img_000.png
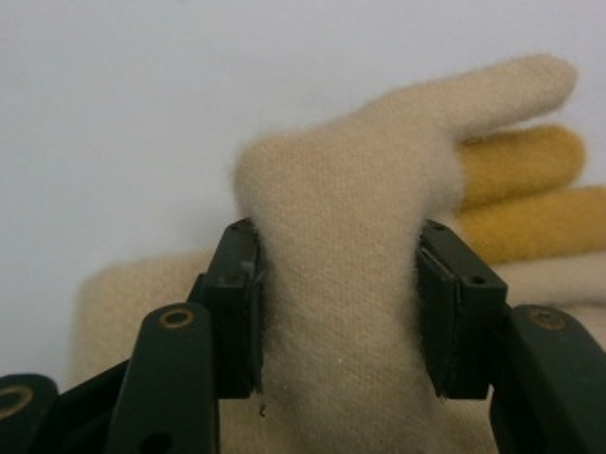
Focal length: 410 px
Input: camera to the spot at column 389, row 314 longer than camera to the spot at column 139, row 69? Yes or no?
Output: No.
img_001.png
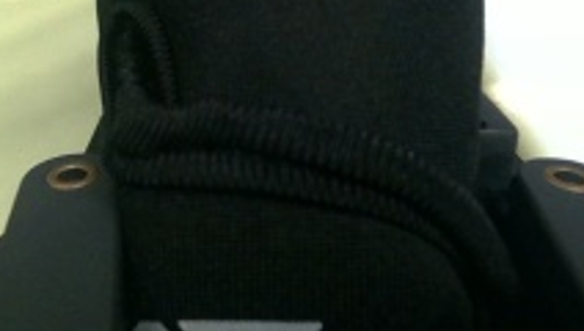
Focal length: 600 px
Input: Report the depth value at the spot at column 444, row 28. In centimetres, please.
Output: 7.7
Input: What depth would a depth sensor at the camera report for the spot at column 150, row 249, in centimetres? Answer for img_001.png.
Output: 7.2
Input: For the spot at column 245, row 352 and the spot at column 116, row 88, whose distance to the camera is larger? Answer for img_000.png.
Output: spot at column 116, row 88
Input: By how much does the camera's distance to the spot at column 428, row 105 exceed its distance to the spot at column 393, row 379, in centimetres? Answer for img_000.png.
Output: 4.1
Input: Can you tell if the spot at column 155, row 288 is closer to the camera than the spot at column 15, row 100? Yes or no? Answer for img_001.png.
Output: Yes.
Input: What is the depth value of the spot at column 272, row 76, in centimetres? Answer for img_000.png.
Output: 17.4
